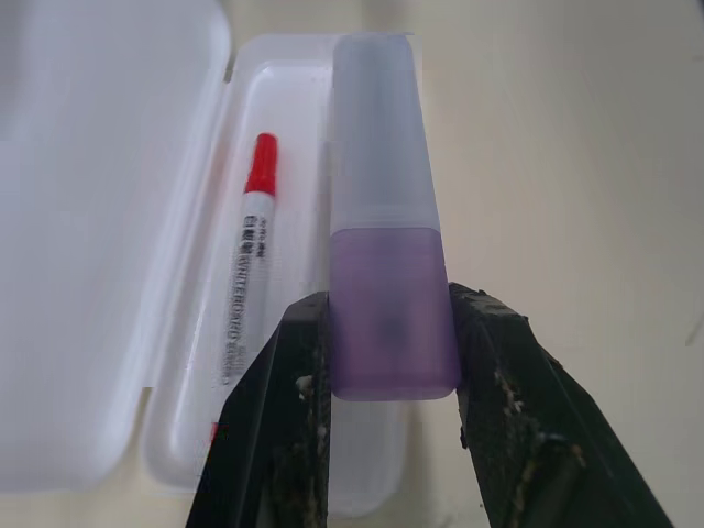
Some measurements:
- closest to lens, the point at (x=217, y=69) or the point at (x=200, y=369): the point at (x=200, y=369)
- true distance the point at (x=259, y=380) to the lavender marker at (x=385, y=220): 4.9 cm
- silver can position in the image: not in the image
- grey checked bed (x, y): can't see any grey checked bed
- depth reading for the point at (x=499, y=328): 7.4 cm
